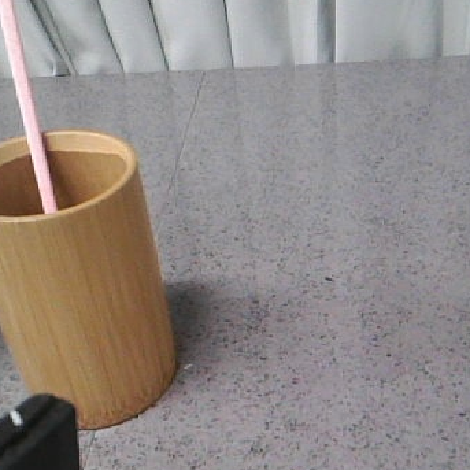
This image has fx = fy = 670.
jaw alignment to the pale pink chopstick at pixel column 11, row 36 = 0.134 m to the left and 0.054 m up.
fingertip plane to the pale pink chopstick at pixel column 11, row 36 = 0.239 m.
